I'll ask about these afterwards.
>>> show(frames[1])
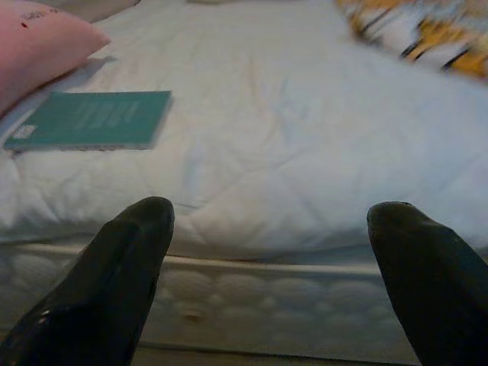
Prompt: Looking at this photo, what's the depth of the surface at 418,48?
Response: 607 mm.

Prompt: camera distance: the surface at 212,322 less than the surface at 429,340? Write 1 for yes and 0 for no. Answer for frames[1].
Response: 0

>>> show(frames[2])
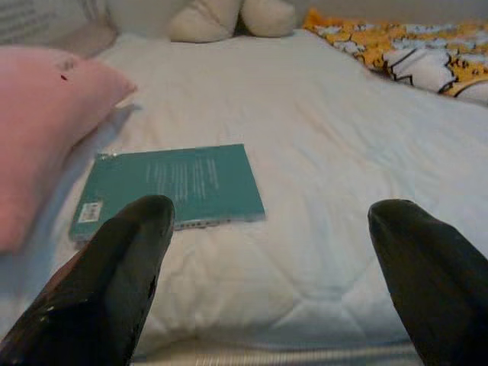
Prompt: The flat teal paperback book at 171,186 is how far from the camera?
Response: 414 mm.

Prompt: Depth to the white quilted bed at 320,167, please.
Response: 458 mm.

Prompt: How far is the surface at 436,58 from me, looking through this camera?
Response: 685 mm.

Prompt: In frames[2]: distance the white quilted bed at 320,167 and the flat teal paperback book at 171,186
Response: 215 mm.

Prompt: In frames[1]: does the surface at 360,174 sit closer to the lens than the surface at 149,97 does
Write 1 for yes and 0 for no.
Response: 1

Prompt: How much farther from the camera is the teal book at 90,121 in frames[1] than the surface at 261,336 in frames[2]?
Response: 158 mm.

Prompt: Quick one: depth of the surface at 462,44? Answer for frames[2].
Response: 990 mm.

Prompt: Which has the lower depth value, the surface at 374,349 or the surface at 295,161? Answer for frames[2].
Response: The surface at 374,349.

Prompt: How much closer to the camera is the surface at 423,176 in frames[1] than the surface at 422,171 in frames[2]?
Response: 73 mm.

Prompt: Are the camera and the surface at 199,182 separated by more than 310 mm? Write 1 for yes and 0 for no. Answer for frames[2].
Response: 1

